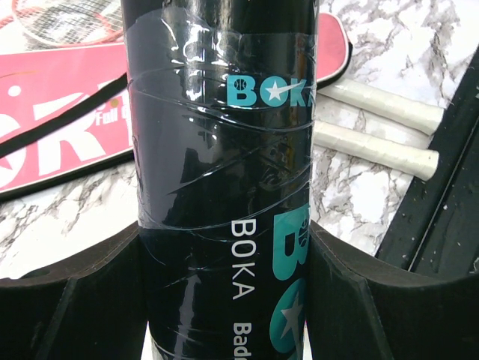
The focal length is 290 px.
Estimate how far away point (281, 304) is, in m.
0.10
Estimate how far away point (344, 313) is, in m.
0.08
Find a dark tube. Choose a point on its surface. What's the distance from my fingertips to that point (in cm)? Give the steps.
Where the fingertips would meet: at (228, 220), depth ≈ 14.9 cm
Dark tube: at (221, 88), depth ≈ 7.5 cm
Ahead = object depth - fingertip depth = 7.5 - 14.9 = -7.4 cm
Right of the fingertips ≈ 0.1 cm
Down from the fingertips ≈ -4.3 cm
Straight-line distance = √(ahead² + right² + down²) = √((-7.4)² + 0.1² + (-4.3)²) = 8.6 cm
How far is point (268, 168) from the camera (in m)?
0.08
